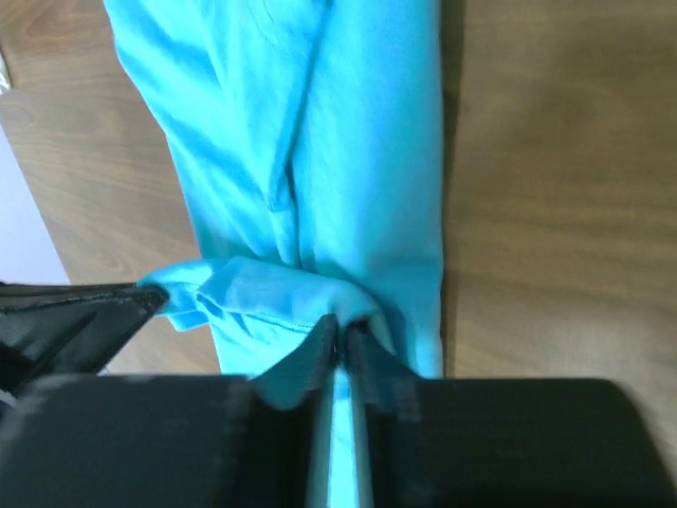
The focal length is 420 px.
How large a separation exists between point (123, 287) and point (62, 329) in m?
0.038

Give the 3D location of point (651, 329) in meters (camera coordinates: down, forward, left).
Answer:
(0.023, 0.113, -0.087)

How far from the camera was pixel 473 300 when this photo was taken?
0.148 m

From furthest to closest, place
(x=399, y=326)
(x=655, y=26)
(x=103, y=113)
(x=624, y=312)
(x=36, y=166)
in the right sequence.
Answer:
(x=36, y=166)
(x=103, y=113)
(x=399, y=326)
(x=624, y=312)
(x=655, y=26)

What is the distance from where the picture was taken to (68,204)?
1.547 ft

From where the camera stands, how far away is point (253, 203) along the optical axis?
0.187 metres

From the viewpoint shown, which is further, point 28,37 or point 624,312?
point 28,37

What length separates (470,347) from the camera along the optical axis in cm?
15.9

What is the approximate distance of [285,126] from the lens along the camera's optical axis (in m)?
0.141

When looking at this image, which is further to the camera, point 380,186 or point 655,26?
point 380,186

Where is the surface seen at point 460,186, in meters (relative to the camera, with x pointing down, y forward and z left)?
(-0.021, 0.133, -0.038)

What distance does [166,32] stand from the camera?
18.1cm

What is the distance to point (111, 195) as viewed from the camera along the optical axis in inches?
14.20

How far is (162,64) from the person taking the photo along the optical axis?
188mm

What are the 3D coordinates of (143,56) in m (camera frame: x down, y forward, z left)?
(-0.093, 0.194, 0.097)

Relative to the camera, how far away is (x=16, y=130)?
49.4 centimetres

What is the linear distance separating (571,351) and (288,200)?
0.380ft

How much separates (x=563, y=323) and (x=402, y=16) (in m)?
0.104

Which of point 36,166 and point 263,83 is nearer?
point 263,83

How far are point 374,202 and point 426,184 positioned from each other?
1.8 cm

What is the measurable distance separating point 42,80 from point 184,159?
0.262 meters

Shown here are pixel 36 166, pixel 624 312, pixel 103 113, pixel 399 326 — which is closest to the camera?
pixel 624 312

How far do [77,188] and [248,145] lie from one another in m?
0.362
